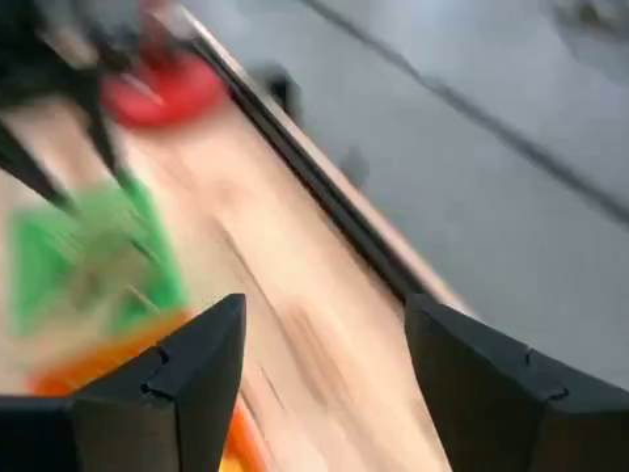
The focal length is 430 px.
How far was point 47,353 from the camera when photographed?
0.858 feet

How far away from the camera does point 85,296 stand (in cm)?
34.2

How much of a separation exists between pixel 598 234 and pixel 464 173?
516 mm

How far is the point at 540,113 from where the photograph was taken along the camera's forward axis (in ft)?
6.920

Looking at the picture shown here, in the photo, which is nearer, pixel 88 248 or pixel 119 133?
pixel 88 248

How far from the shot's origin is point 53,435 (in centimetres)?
3.4

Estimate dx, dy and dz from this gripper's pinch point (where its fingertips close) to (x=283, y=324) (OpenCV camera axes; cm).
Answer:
(-2.9, 5.3, 23.9)

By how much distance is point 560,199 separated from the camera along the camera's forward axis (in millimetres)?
1710

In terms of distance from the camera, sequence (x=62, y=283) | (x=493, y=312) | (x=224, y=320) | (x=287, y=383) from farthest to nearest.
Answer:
(x=493, y=312) > (x=62, y=283) > (x=287, y=383) > (x=224, y=320)

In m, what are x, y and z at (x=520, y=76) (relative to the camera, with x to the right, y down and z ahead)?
(1.089, -0.844, 2.329)

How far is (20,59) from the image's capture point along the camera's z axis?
9.94 inches

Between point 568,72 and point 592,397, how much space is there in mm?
2797

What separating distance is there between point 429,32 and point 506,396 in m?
2.964

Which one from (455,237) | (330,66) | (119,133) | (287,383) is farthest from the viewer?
(330,66)

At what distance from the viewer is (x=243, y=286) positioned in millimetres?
372

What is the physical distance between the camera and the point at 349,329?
347 mm

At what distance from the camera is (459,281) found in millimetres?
1430

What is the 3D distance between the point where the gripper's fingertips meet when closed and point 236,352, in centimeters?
2.8

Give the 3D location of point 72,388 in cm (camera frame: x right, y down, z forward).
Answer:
(-15.6, 9.9, 26.3)

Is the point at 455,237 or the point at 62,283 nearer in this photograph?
the point at 62,283

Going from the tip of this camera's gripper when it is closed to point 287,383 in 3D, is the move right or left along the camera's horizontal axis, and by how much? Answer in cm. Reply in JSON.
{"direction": "left", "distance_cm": 2.4}

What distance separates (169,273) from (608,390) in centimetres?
32.0

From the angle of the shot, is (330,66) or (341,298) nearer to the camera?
(341,298)

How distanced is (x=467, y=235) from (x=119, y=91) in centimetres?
132.6

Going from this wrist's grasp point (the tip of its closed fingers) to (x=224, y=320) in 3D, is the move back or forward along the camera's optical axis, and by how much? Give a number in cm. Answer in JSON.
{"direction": "back", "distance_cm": 2.4}

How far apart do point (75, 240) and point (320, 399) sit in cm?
25.7

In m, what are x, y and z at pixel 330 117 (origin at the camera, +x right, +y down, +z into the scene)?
(0.074, -0.565, 2.048)
